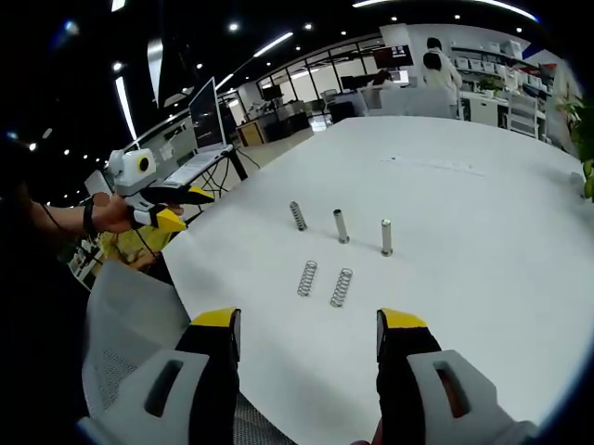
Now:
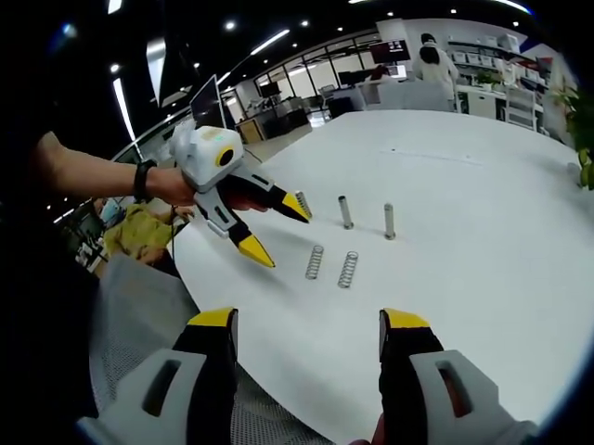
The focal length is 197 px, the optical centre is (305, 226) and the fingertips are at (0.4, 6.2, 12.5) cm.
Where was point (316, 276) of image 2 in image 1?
[309, 293]
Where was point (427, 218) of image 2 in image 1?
[426, 233]
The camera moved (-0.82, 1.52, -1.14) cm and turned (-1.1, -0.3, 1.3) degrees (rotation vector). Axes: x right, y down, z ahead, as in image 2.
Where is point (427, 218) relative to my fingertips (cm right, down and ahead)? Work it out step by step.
In image 1: (426, 233)
Lens distortion: too large to triangulate
Depth by eye ≈ 27.5 cm
Right of the camera ≈ 19.7 cm
Down from the camera ≈ -1.3 cm
Offset = (right, down, depth) − fingertips = (19.7, -1.3, 27.5) − (0.4, 6.2, 12.5) = (19.3, -7.5, 15.0) cm
Would closing now pinch that exact spot? no
